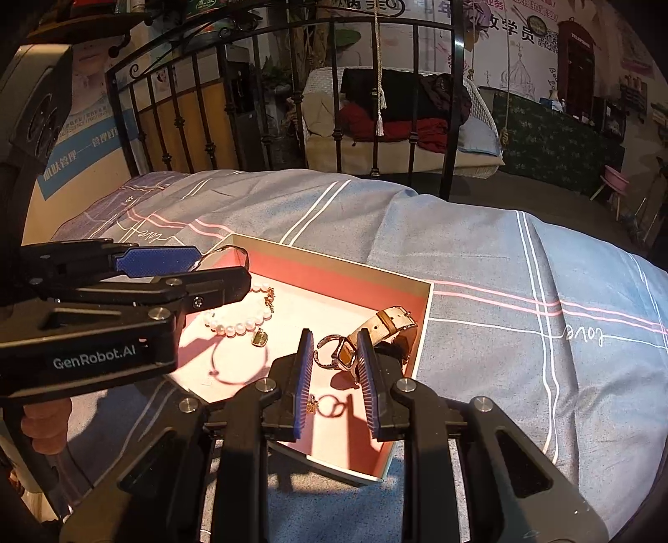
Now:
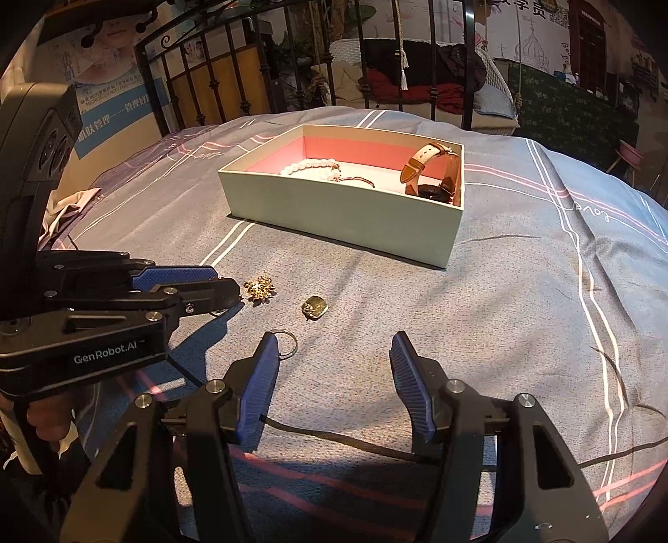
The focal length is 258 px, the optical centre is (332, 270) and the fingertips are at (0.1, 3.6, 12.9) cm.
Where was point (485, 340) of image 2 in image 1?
out of view
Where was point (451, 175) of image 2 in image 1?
[408, 336]
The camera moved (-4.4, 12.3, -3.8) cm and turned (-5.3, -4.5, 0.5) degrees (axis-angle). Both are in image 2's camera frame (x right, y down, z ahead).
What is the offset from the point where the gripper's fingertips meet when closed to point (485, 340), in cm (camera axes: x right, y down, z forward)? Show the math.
In image 1: out of view, so can't triangulate
Depth: about 11.7 cm
Right of the camera: about 8.2 cm
Down from the camera: about 3.8 cm
Offset = (right, down, depth) - fingertips = (8.2, 3.8, 11.7) - (0.1, 3.6, 12.9) = (8.1, 0.2, -1.2) cm
Between the fingers? no
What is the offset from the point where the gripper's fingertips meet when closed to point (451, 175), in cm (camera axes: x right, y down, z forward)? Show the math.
In image 1: (408, 336)
Lens distortion: too large to triangulate
Depth: about 21.7 cm
Right of the camera: about 11.4 cm
Down from the camera: about -9.2 cm
Offset = (right, down, depth) - fingertips = (11.4, -9.2, 21.7) - (0.1, 3.6, 12.9) = (11.3, -12.8, 8.8) cm
Between the fingers? no
